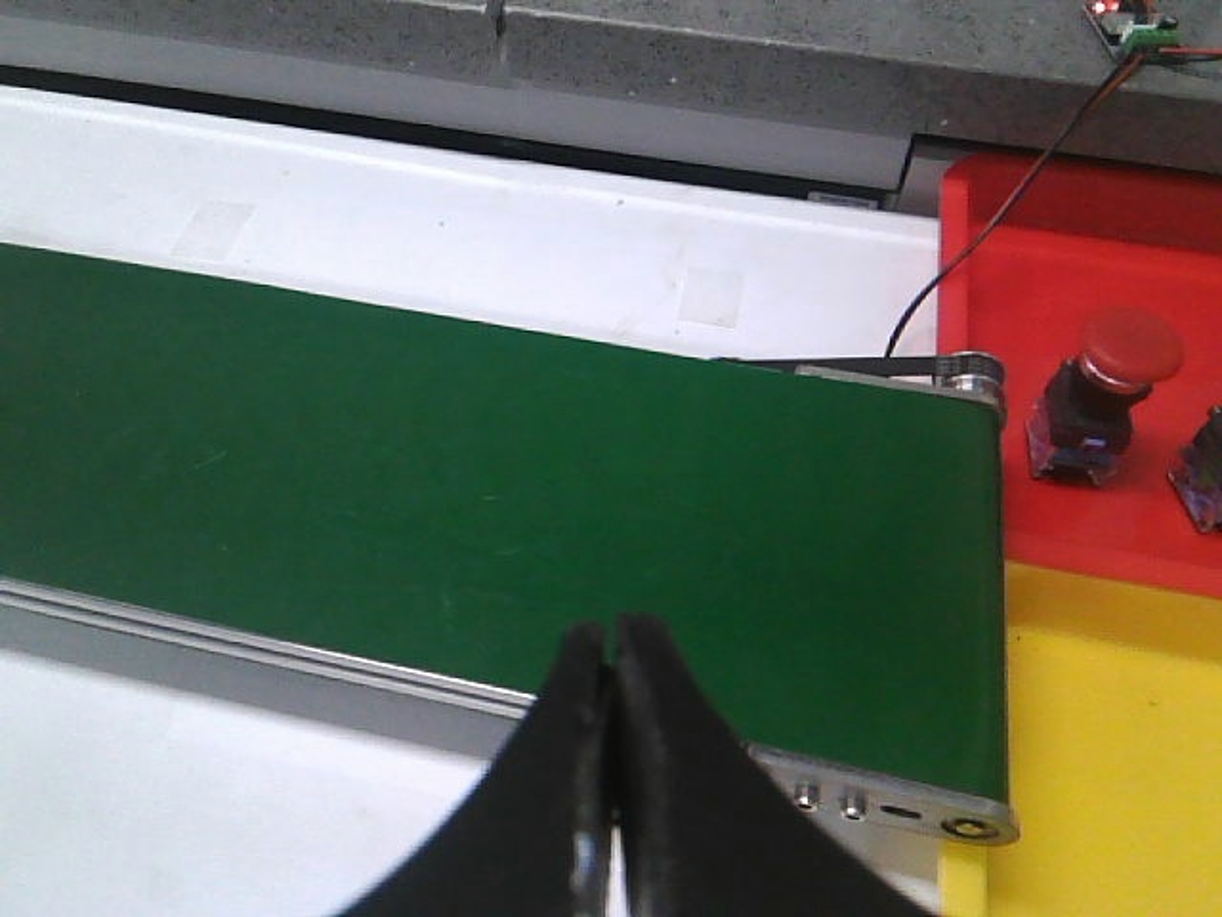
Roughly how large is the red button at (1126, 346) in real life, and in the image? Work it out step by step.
Physical size ≈ 3.7 cm
Edge pixels: (1083, 346), (1182, 346)
Size in the image = 1182 - 1083 = 99 px
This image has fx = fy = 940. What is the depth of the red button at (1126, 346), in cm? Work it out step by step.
Depth = focal length * physical size / size in the image = 940 * 3.7 / 99 = 35.1 cm
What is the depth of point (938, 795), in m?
0.27
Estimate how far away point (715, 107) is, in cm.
49.8
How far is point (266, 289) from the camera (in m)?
0.39
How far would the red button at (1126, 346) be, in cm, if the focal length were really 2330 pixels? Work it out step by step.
Depth = focal length * physical size / size in the image = 2330 * 3.7 / 99 = 87.1 cm
